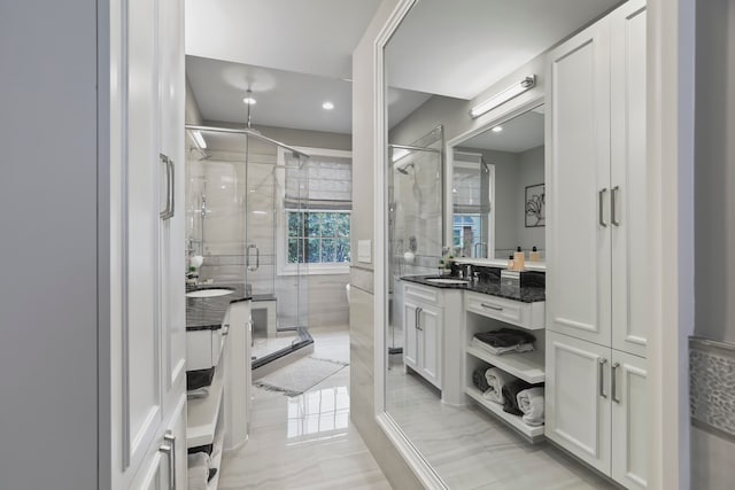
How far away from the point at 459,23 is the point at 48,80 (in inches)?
71.1

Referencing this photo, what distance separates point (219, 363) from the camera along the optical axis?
6.40ft

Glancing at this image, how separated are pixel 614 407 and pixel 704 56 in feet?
3.18

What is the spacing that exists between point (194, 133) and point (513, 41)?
10.8ft

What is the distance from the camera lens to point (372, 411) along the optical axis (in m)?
1.98

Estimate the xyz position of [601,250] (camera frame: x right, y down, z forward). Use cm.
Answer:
(74, 2, 106)

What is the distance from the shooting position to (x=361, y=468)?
1854 mm

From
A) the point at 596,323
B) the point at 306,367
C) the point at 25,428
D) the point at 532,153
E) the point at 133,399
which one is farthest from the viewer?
the point at 306,367

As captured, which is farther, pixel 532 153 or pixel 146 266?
pixel 532 153

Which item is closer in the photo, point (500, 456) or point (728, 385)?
point (728, 385)

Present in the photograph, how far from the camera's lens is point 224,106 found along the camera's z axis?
3936 millimetres

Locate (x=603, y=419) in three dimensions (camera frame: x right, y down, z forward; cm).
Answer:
(74, 55, 105)

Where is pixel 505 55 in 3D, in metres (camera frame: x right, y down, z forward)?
(0.61, -0.83, 1.48)

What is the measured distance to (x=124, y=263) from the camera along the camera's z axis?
54 centimetres

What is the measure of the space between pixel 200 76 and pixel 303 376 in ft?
9.95

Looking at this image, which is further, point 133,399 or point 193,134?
point 193,134

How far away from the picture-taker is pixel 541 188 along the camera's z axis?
4.33ft

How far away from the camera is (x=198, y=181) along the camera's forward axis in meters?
3.79

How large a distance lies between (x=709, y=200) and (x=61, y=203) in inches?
36.2

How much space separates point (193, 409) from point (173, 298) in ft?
3.19

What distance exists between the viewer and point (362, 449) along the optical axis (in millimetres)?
2031

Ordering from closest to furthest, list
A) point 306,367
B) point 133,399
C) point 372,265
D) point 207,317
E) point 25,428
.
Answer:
point 25,428 < point 133,399 < point 207,317 < point 372,265 < point 306,367

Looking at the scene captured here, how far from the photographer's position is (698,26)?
0.50 meters
